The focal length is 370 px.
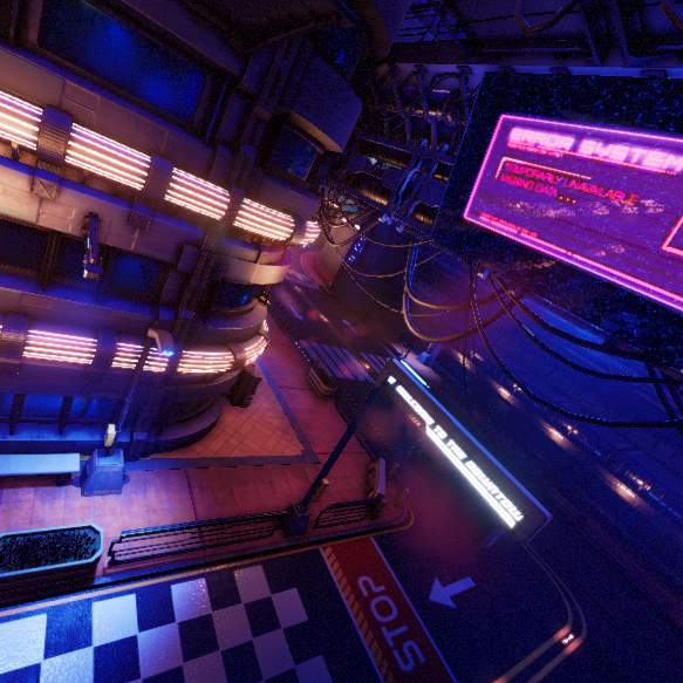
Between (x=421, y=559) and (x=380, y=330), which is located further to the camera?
(x=380, y=330)

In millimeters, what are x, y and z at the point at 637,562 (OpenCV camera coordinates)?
(18132, 13571, 23810)

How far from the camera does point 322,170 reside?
548 inches

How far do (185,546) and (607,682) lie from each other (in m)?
16.6

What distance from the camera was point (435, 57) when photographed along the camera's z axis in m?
11.4

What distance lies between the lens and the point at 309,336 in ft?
99.7

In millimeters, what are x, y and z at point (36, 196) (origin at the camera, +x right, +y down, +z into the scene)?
(-6464, -3081, 7683)

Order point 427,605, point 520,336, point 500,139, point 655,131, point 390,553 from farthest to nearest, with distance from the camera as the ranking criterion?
point 520,336, point 390,553, point 427,605, point 500,139, point 655,131

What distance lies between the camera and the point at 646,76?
24.0 feet

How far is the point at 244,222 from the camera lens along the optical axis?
30.9ft

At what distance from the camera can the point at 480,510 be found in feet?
27.2

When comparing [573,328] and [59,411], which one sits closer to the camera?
[59,411]

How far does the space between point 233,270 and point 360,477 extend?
11.6m

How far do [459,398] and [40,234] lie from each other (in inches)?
1255

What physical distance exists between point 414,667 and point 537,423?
23.1 m

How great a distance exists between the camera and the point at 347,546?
14065 mm

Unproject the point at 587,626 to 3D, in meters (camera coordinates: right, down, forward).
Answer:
(10.69, 12.40, 16.86)

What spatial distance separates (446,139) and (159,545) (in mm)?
15679

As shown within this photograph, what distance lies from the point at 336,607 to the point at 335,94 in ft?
49.0

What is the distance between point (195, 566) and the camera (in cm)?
1062

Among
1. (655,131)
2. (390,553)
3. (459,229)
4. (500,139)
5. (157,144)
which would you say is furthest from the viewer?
(390,553)

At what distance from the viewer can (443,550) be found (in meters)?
16.5

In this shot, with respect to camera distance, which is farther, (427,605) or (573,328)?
(573,328)
